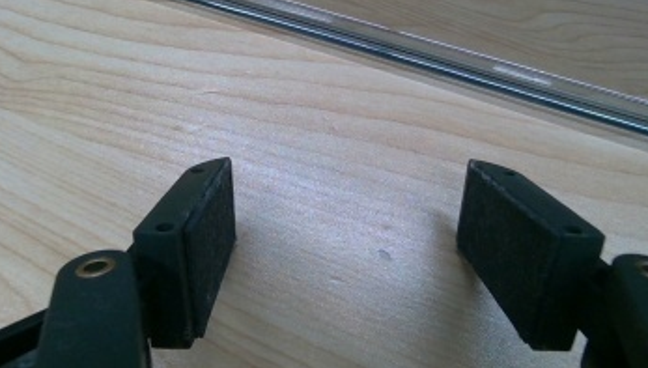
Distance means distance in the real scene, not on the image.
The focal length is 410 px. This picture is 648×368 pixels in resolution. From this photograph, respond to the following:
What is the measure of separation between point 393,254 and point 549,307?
0.136 ft

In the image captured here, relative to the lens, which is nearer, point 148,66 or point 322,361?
point 322,361

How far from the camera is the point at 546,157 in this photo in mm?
118

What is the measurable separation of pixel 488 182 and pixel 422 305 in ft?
0.114

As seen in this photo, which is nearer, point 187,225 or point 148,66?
point 187,225

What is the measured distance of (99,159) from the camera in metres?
0.115

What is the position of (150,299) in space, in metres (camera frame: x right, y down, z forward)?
(-0.027, 0.018, 0.063)

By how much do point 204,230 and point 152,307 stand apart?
1.4cm

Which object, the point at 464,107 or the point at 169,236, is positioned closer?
the point at 169,236

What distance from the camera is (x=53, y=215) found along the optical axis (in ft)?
0.348

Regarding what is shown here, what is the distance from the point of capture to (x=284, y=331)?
0.094 m

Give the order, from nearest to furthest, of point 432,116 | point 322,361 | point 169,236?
point 169,236
point 322,361
point 432,116

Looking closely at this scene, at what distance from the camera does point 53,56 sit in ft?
0.435

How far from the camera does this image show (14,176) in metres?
0.111

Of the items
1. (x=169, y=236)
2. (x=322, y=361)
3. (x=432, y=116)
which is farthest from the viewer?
(x=432, y=116)

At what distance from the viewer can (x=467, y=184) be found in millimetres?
89

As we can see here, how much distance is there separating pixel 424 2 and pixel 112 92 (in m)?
0.112

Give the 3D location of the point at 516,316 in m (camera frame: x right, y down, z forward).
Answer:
(0.034, 0.023, 0.072)

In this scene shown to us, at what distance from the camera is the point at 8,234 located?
0.103 metres

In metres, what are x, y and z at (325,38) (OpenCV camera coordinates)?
(0.001, -0.050, 0.137)

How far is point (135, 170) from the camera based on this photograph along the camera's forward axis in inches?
4.45

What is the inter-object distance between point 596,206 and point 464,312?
1.94 inches
